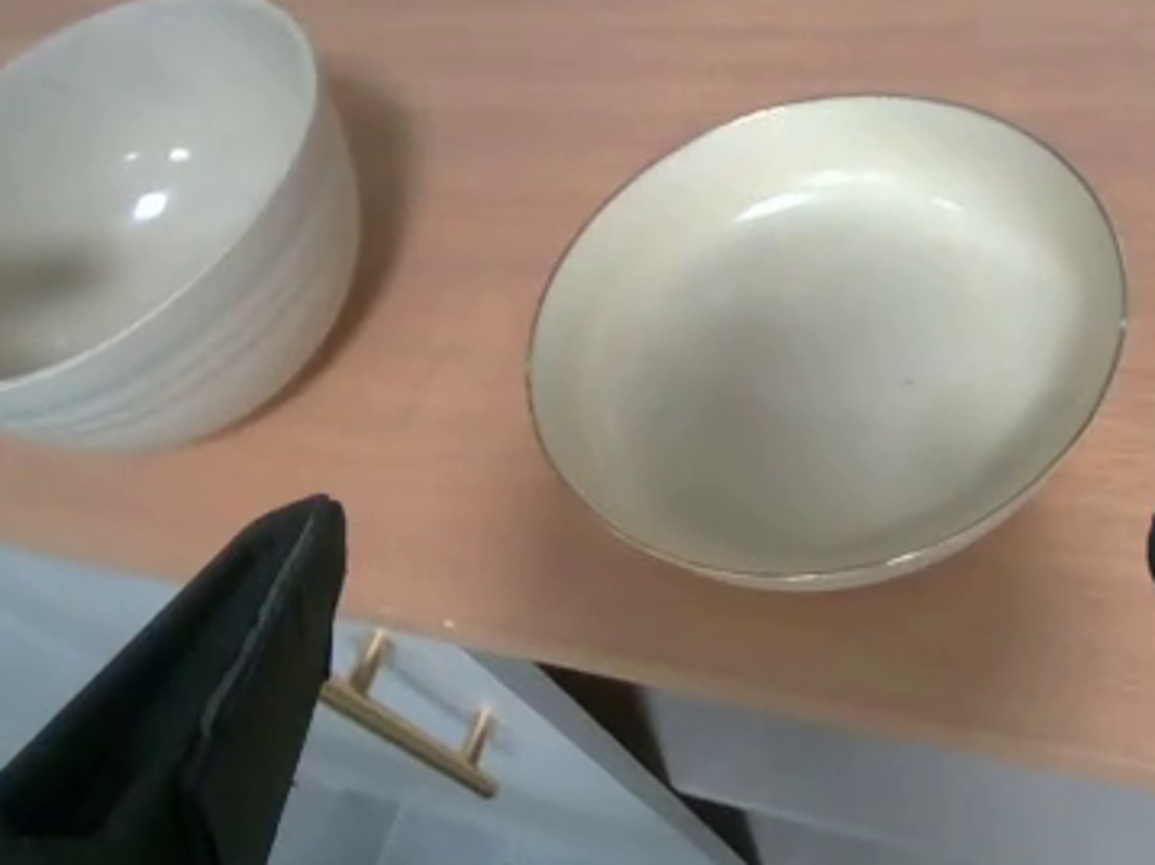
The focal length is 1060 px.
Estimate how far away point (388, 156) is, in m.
0.390
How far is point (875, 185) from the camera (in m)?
0.299
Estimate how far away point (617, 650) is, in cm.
26.5
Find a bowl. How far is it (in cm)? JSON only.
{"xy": [827, 337], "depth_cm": 29.6}
